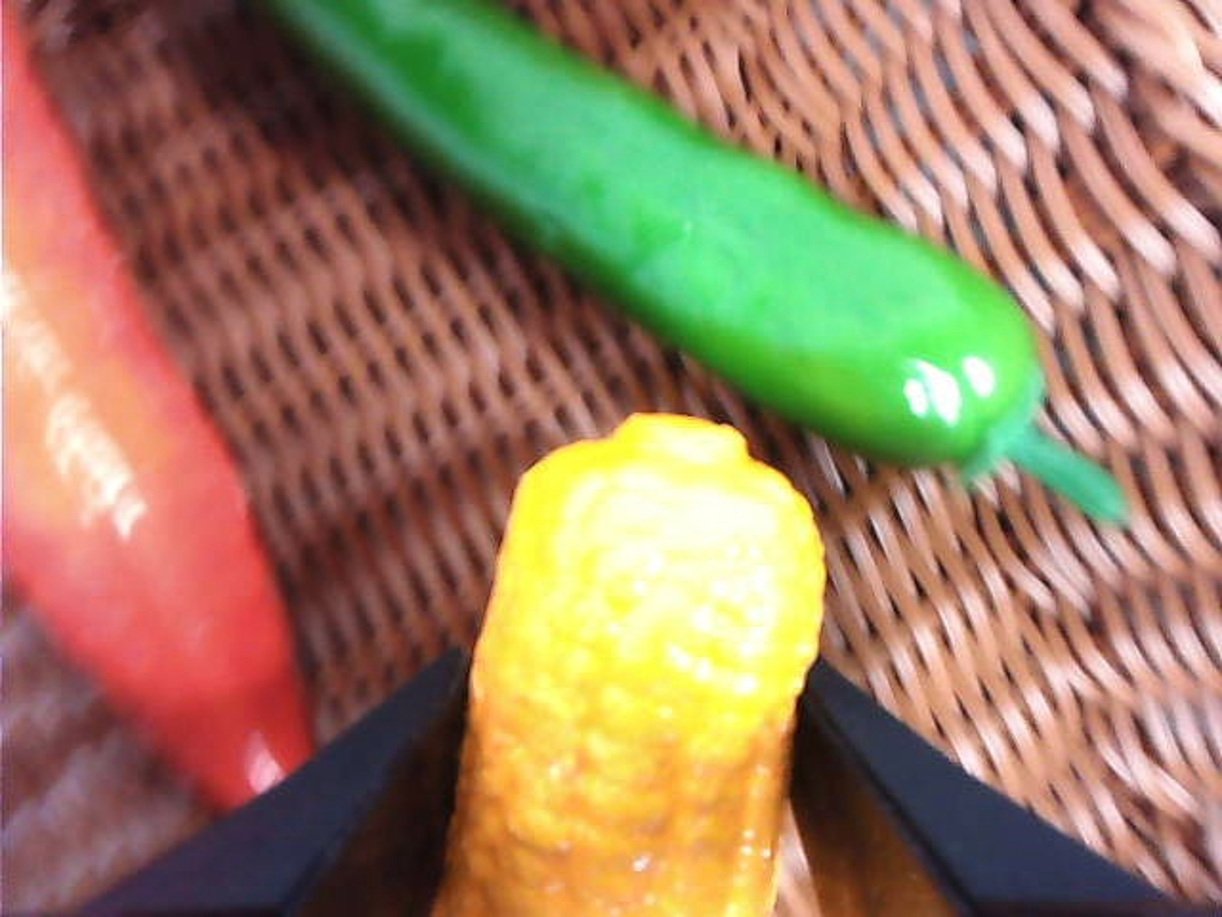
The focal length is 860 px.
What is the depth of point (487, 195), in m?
0.130
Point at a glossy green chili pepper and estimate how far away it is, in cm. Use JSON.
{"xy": [707, 237], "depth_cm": 12.2}
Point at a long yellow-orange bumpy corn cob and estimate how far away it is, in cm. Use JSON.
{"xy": [640, 669], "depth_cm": 8.5}
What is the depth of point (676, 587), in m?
0.087
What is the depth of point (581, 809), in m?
0.085
